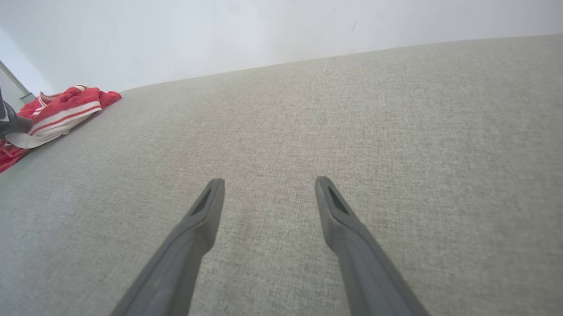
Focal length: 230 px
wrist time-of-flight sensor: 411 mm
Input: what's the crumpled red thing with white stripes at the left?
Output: a piece of fabric, likely a garment
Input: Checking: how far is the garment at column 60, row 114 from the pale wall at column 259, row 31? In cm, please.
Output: 39.5 cm
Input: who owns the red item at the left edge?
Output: Can't tell who owns it from a photo.
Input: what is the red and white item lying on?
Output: It's lying on the grey, fabric-textured surface.
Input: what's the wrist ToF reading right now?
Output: 411 mm
